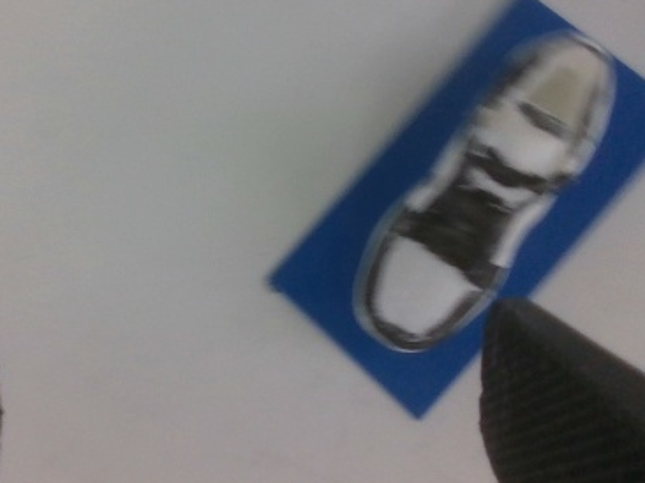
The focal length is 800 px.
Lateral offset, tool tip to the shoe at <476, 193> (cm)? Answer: 10.3cm to the right
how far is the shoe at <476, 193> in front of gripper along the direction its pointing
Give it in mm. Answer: 205mm
